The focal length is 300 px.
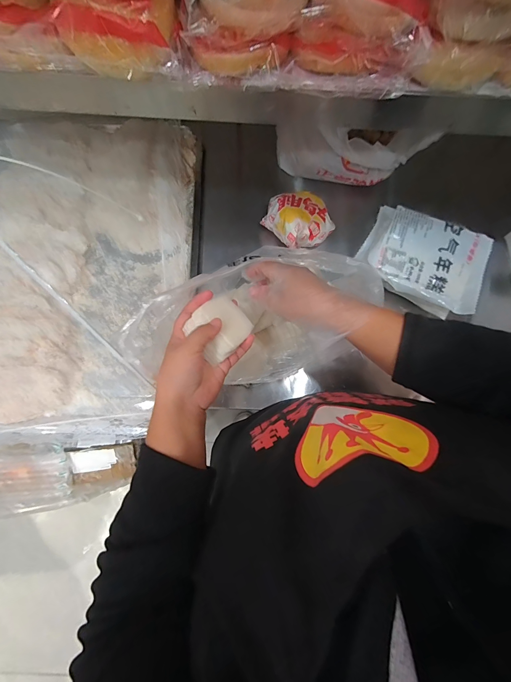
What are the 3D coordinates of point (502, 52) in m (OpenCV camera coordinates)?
(0.214, -0.249, 0.259)

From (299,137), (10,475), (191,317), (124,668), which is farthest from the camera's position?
(10,475)

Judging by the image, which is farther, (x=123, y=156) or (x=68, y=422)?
(x=123, y=156)

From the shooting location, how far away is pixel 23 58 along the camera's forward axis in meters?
0.252

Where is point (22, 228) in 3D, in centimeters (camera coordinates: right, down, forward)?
(-38.9, -18.7, 50.0)

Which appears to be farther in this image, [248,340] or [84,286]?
[84,286]

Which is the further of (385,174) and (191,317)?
(385,174)

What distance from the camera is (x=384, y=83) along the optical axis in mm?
263

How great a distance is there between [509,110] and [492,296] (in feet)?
0.975

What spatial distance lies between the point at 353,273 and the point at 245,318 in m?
0.140

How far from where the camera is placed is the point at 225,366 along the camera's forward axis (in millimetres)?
350

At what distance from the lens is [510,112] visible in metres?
0.429

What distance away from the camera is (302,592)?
150 mm

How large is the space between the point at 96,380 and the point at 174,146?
17.75 inches

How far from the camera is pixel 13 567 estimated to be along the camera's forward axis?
112.5 cm

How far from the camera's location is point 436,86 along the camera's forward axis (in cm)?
28.1

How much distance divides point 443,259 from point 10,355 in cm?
69.0

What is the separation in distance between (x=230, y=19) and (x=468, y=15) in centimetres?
18.8

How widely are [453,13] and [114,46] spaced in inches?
10.59

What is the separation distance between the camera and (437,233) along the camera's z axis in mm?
487

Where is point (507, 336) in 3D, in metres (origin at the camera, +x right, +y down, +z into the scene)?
(0.242, -0.005, 0.288)

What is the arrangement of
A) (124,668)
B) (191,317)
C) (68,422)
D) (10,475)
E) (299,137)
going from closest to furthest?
(124,668)
(191,317)
(68,422)
(299,137)
(10,475)

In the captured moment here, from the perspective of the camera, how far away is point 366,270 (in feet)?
1.195
